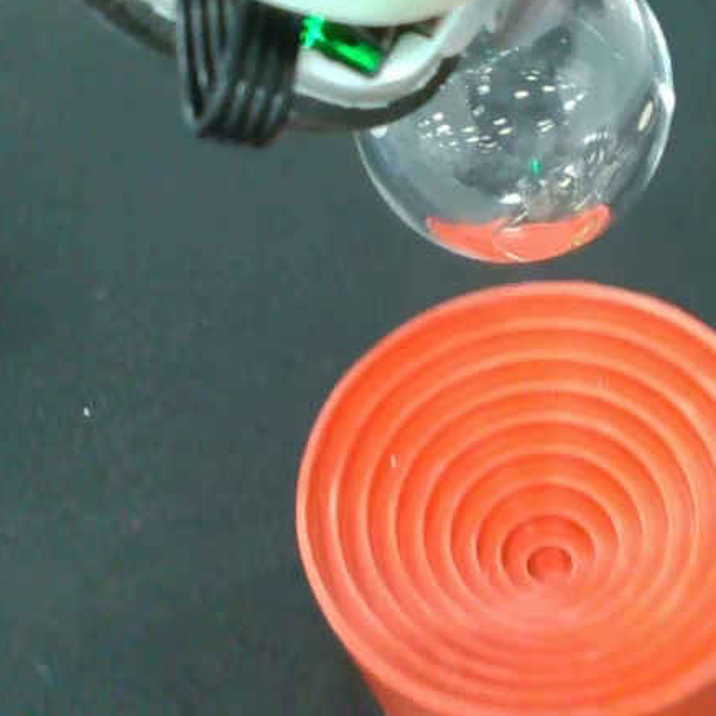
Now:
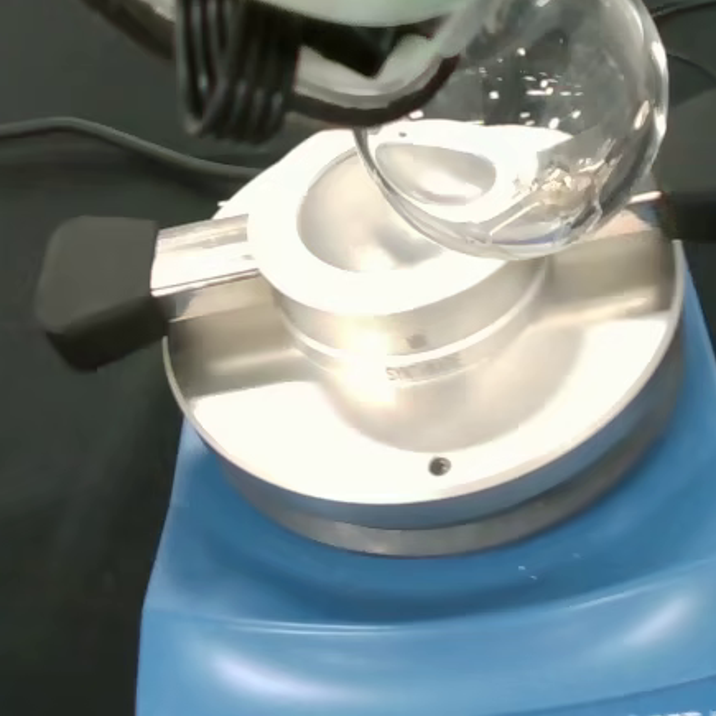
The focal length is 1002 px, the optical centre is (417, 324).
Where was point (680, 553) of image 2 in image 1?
out of view
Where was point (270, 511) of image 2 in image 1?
out of view
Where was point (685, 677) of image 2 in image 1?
out of view
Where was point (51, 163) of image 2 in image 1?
out of view
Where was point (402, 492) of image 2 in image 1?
out of view
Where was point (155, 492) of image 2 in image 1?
out of view
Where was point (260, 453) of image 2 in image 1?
out of view
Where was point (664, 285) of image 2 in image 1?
out of view
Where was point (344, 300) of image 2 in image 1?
out of view
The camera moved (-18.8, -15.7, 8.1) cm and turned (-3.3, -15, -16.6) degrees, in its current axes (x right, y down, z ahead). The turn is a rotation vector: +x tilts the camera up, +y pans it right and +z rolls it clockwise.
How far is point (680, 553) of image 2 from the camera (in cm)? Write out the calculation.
In image 1: out of view, so can't triangulate
Estimated depth: about 24.3 cm
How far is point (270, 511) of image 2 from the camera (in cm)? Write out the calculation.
In image 1: out of view, so can't triangulate
Estimated depth: about 25.9 cm
